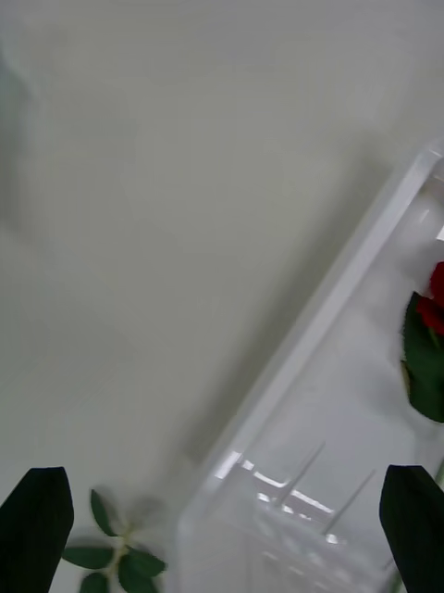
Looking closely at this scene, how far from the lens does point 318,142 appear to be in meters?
0.261

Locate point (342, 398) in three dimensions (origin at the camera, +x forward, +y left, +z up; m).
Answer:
(0.291, -0.101, -0.081)

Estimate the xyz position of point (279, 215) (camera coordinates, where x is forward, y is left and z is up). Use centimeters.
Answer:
(27.1, -4.7, 6.1)

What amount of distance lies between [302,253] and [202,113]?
12.6 centimetres

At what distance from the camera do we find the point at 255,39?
0.828ft

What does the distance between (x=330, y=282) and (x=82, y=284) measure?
0.641ft

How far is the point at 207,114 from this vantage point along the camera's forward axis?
0.263 m

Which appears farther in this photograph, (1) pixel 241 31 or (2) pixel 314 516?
(2) pixel 314 516

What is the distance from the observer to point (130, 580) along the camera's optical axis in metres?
0.332

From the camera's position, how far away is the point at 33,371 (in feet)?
1.014

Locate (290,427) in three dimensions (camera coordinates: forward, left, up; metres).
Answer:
(0.299, -0.061, -0.107)

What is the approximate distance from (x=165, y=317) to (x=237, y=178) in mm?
121

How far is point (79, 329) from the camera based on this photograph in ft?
0.983

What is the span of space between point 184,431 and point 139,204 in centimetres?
18.9

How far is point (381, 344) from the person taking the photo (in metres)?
0.282

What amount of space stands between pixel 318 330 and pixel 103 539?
275mm

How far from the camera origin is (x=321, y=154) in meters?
0.262

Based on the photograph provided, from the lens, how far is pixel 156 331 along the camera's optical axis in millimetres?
294

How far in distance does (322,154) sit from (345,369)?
6.46 inches
